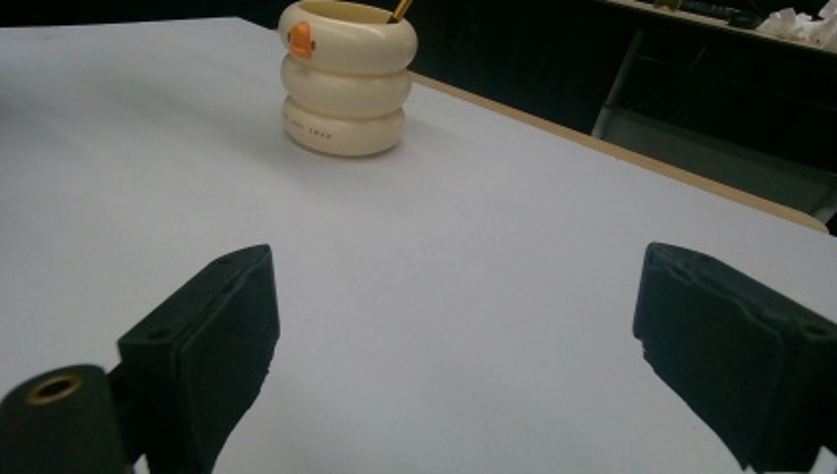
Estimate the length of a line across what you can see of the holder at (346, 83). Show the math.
Real span ~ 9.5 cm
Edge pixels: (283, 79), (409, 79)
Span in pixels = 409 - 283 = 126 px
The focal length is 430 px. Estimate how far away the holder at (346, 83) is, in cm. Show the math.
Distance = focal length * real span / span in pixels = 430 * 9.5 / 126 = 32.4 cm
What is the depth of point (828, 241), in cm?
35.8
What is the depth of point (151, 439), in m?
0.061
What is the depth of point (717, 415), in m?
0.073
